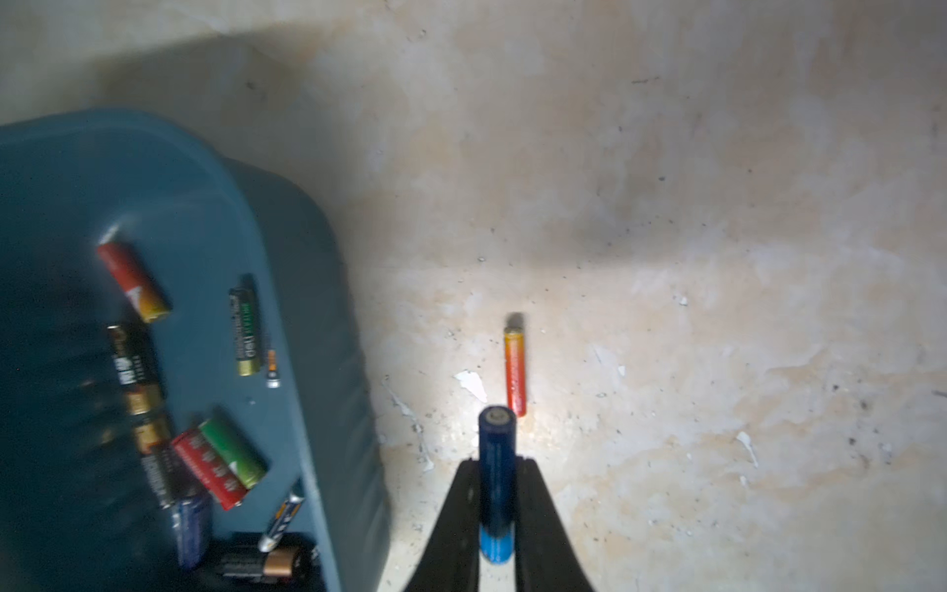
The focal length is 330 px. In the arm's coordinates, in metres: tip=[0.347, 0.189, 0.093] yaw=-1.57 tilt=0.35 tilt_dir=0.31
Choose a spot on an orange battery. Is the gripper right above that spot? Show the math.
Orange battery: at (515, 371)
Spot straight below the gripper: (484, 480)
Offset right in the image: about 0.008 m
Offset up in the image: about 0.006 m
Image right, in the arm's axes = (cos(yaw), sin(yaw)) = (cos(-1.57), sin(-1.57)) = (0.001, -1.000)
Image up, in the arm's axes = (-sin(yaw), cos(yaw)) = (1.000, 0.001)
Move = offset right * image right + offset up * image up = 0.008 * (0.001, -1.000) + 0.006 * (1.000, 0.001) = (0.006, -0.008) m
Goal = tip + move = (0.347, 0.189) + (0.006, -0.008) = (0.353, 0.181) m
Length of the move = sqrt(0.006^2 + (-0.008)^2) = 0.010 m
Lined up (within 0.02 m)? 0.010 < 0.02, so yes
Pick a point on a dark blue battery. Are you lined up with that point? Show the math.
Dark blue battery: at (496, 446)
Spot straight below the gripper: (484, 480)
Offset right in the image: about 0.004 m
Offset up in the image: about 0.018 m
Image right, in the arm's axes = (cos(yaw), sin(yaw)) = (cos(-1.57), sin(-1.57)) = (0.001, -1.000)
Image up, in the arm's axes = (-sin(yaw), cos(yaw)) = (1.000, 0.001)
Move = offset right * image right + offset up * image up = 0.004 * (0.001, -1.000) + 0.018 * (1.000, 0.001) = (0.018, -0.004) m
Goal = tip + move = (0.347, 0.189) + (0.018, -0.004) = (0.365, 0.185) m
Length of the move = sqrt(0.018^2 + (-0.004)^2) = 0.018 m
Lined up (within 0.02 m)? 0.018 < 0.02, so yes
